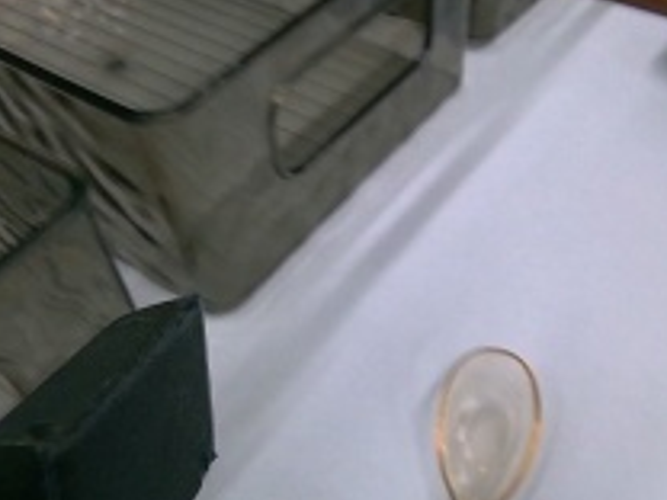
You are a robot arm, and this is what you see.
- 0.2 m — is the spot at pixel [662, 158] closer than that to the camera? Reply YES or NO.
- NO.
- What's the z-distance of the spot at pixel [396, 418] from the camera, in m?
- Approximately 0.194 m.
- The spot at pixel [569, 258] or the spoon at [485, 437], farther from camera?
- That would be the spot at pixel [569, 258].
- Estimate the real-world distance between the spoon at [485, 437] and the spot at pixel [662, 158]. (in m)
- Straight line: 0.138 m.
- The spot at pixel [585, 20] is how far from the camera, in m?
- Roughly 0.319 m.
